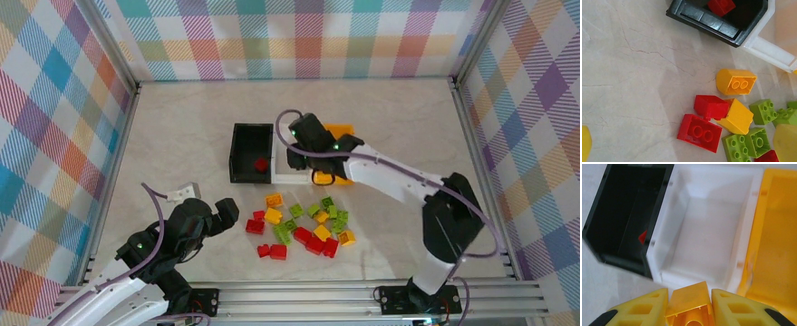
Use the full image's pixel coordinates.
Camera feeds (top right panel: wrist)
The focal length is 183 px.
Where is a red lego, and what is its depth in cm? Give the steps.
Pixel: (701, 131)
Opposite edges: (680, 124), (719, 139)
Span in pixels = √((719 − 680)² + (139 − 124)²) = 42 px
Real span ≈ 5.2 cm
Distance = focal length × real span ÷ span in pixels = 183 × 5.2 ÷ 42 = 22.7 cm
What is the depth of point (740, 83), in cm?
26.0
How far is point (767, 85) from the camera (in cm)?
32.2
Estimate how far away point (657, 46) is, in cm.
24.5
